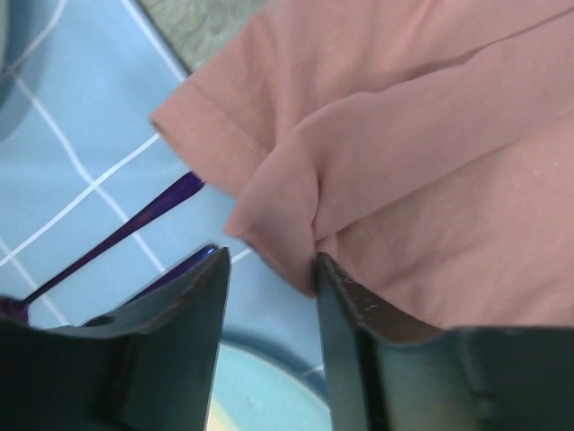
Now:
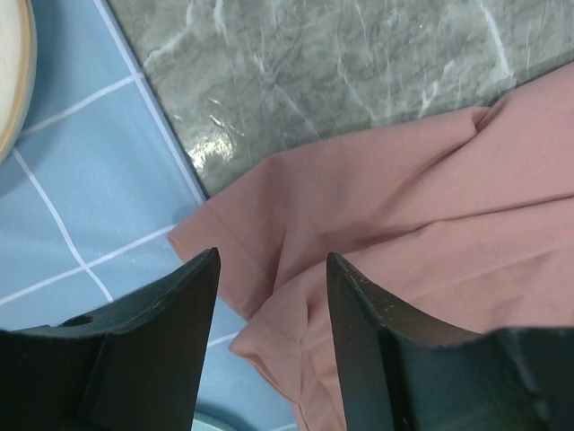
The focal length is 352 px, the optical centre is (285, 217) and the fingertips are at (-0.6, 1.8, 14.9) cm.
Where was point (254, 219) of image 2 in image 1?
[244, 88]
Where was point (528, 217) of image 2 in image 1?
out of view
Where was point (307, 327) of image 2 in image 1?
[318, 204]
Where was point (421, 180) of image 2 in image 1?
out of view
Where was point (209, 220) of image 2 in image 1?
[193, 95]
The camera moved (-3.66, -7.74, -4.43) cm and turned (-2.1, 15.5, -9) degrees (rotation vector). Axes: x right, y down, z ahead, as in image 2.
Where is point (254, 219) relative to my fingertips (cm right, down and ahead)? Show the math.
In image 1: (244, 88)
Lens distortion: small
Corrected for the turn = (244, 88) rotated by (2.1, -15.5, 9) degrees = (165, 51)
Disparity in y = 51 - 219 = -168 px
Pixels from centre = 51 - 217 = -166 px
Depth = (focal length * move down - pixels from centre * move ahead) / disparity = (352 * (-7.74) - (-166) * (-4.43)) / (-168) = (-2724.48 - 735.38) / (-168) = -3459.86 / (-168) = 20.6 cm
Right of the camera = (x - centre x) * depth / focal length = (254 - 285) * 20.6 / 352 = -1.8 cm
Down from the camera = (y - centre y) * depth / focal length = (219 - 217) * 20.6 / 352 = 0.1 cm
From the fingertips = (right, down, depth) - fingertips = (-1.8, 0.1, 20.6) - (-0.6, 1.8, 14.9) = (-1.2, -1.7, 5.7) cm
Between the fingers? no
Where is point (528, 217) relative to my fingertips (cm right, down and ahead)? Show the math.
In image 1: out of view, so can't triangulate
Depth by eye ≈ 22.7 cm
Right of the camera ≈ 15.9 cm
Down from the camera ≈ 0.0 cm
From the fingertips = (right, down, depth) - fingertips = (15.9, 0.0, 22.7) - (-0.6, 1.8, 14.9) = (16.5, -1.8, 7.8) cm
Between the fingers? no
